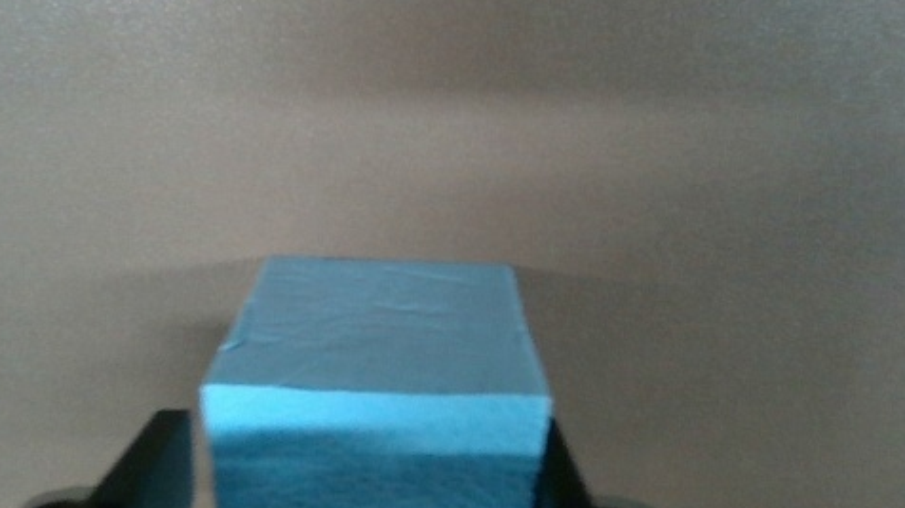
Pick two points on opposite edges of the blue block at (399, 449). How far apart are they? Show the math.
True size ≈ 5.4 cm
Edge pixels: (211, 449), (542, 449)
Size in pixels = 542 − 211 = 331 px
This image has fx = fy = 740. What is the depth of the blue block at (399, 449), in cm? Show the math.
Depth = focal length × true size / size in pixels = 740 × 5.4 / 331 = 12.1 cm
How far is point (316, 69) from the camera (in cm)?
16.4
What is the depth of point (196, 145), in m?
0.17
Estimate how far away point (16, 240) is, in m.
0.17
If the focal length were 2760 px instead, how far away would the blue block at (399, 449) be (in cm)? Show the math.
Depth = focal length × true size / size in pixels = 2760 × 5.4 / 331 = 45.0 cm
